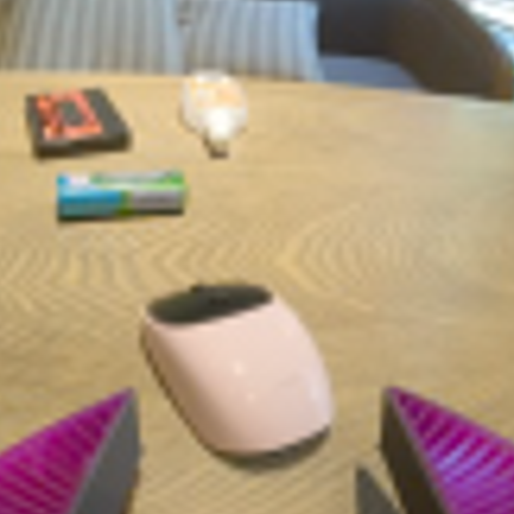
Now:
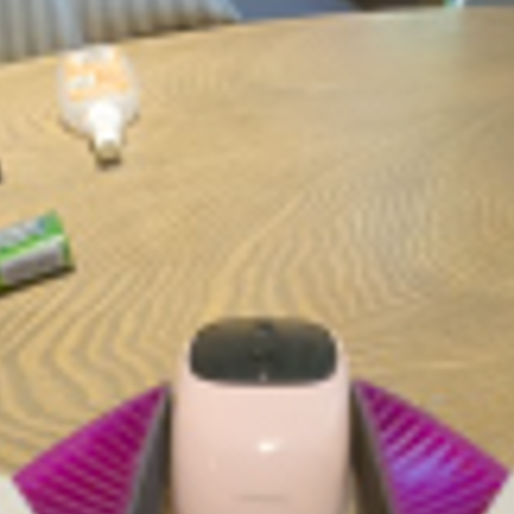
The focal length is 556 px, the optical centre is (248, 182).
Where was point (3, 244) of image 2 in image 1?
[136, 179]
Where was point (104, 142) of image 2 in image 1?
[218, 138]
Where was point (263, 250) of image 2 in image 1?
[328, 229]
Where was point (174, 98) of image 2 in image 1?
[273, 123]
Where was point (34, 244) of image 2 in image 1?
[161, 185]
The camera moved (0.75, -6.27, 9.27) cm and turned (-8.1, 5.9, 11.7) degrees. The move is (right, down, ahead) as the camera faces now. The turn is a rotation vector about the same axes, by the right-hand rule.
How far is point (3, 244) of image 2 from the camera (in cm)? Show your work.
Same point in image 1: (136, 179)
Lens distortion: too large to triangulate
Depth by eye ≈ 25.3 cm
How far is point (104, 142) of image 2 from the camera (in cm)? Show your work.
Same point in image 1: (218, 138)
Lens distortion: small
Corrected for the turn = (218, 138) rotated by (8.1, -5.9, -11.7) degrees = (142, 70)
Parallax in y = 70 − 142 = -72 px
Pixels from centre = 70 − 182 = -112 px
Depth = (focal length × move down − pixels from centre × move ahead) ÷ parallax = (556 × (-6.27) − (-112) × 9.27) ÷ (-72) = (-3486.12 − (-1038.24)) ÷ (-72) = -2447.88 ÷ (-72) = 34.0 cm
